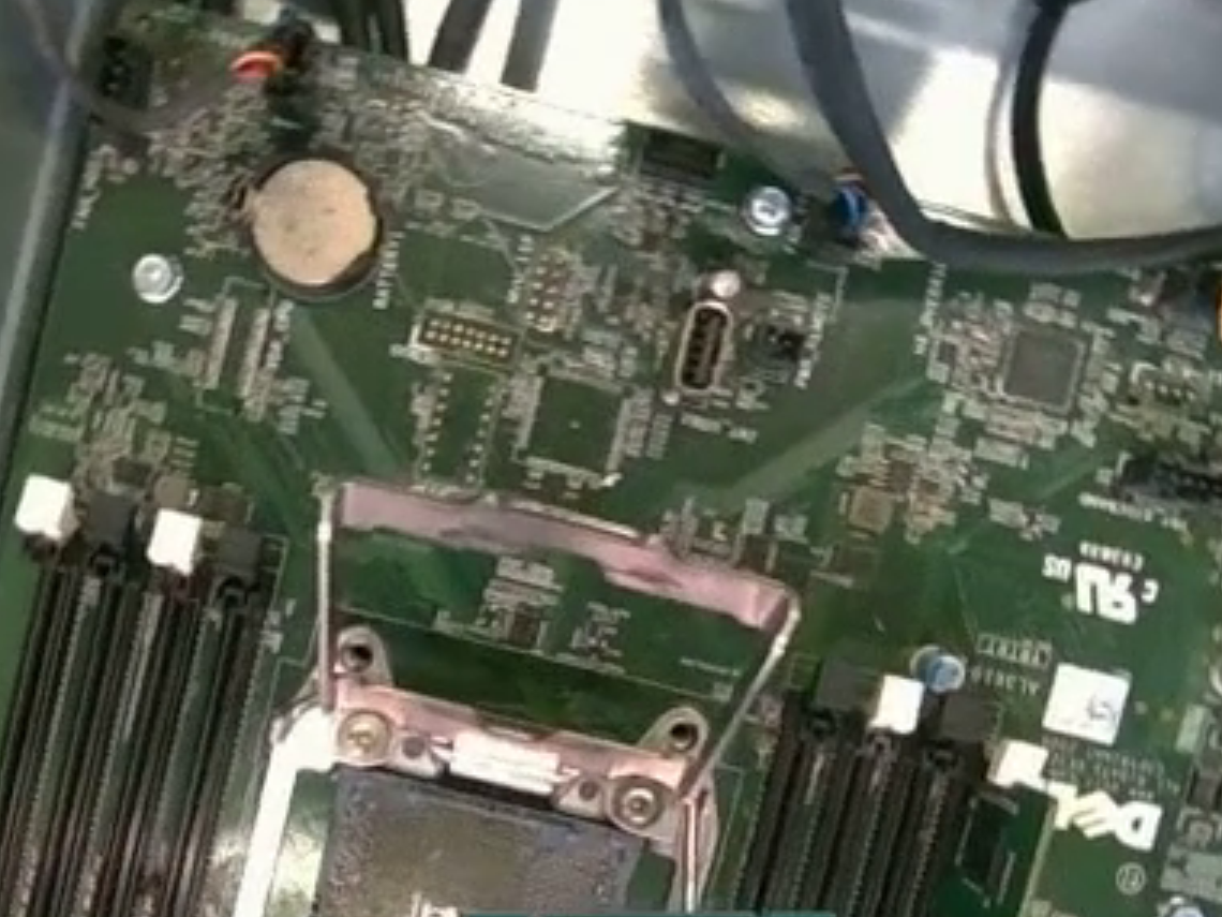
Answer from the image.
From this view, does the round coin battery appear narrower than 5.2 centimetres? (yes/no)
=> yes
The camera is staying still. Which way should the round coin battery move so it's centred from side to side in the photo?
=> right
